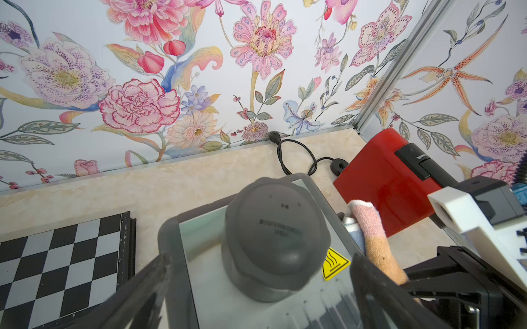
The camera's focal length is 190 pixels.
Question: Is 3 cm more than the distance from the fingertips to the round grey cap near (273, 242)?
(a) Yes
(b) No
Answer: a

